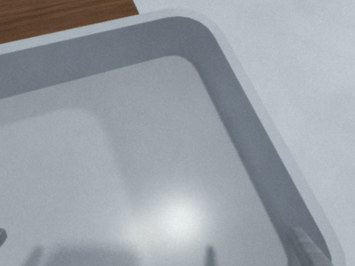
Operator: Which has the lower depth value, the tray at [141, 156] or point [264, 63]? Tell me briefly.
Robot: It's the tray at [141, 156].
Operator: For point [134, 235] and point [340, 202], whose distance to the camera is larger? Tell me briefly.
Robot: I'd go with point [340, 202].
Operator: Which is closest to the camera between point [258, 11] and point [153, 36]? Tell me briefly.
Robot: That would be point [153, 36].
